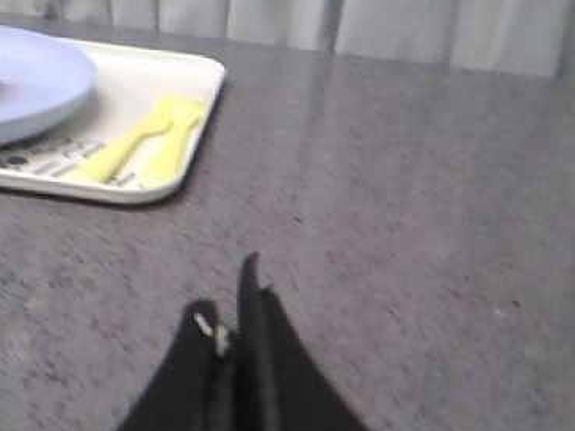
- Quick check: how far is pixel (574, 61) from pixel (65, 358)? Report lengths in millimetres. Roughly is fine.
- 614 mm
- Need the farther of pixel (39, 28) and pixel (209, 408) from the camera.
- pixel (39, 28)
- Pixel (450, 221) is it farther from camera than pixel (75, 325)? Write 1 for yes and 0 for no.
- 1
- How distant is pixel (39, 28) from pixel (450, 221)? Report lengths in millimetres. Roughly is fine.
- 457 mm
